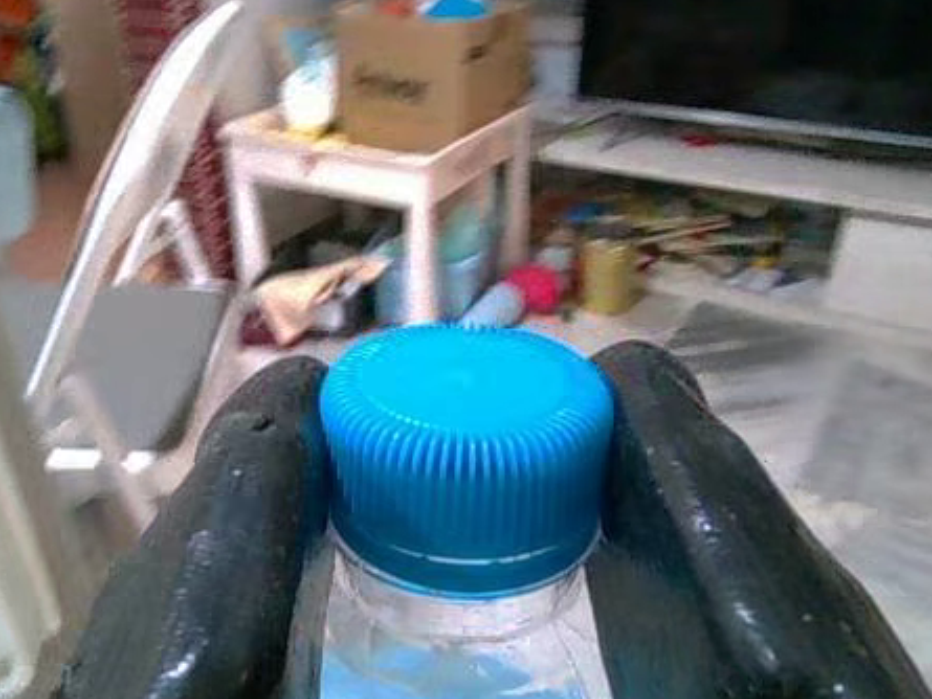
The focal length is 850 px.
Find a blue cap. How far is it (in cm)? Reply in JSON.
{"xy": [468, 436], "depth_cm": 7.4}
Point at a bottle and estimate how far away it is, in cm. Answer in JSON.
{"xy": [476, 545], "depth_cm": 7.7}
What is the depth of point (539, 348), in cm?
9.2
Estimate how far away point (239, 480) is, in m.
0.070
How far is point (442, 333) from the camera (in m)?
0.094
